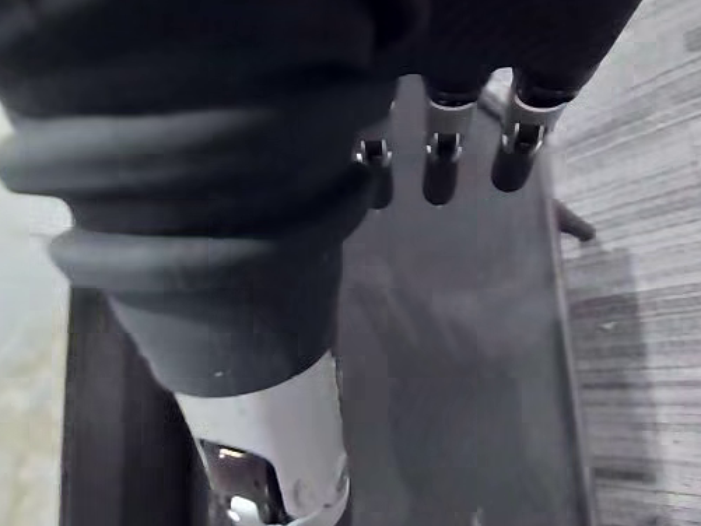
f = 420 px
(1) How far does the camera sit from point (593, 300)?
Solution: 61.7 cm
(2) Give the depth of point (286, 500) relative to the camera.
Solution: 7.2 cm
(3) So how far away from us is point (323, 488) in this picture?
Solution: 7.6 cm
(4) How far away does point (585, 48) sit from the point where this was shot?
Solution: 6.7 cm
(5) Which is nearer to the camera, would you say: point (700, 137) or point (472, 35)?
Solution: point (472, 35)
(6) How far does the camera sit from point (656, 31)?
Solution: 60.4 cm
(7) what is distance between point (323, 488) and point (286, 500)
Solution: 0.8 cm
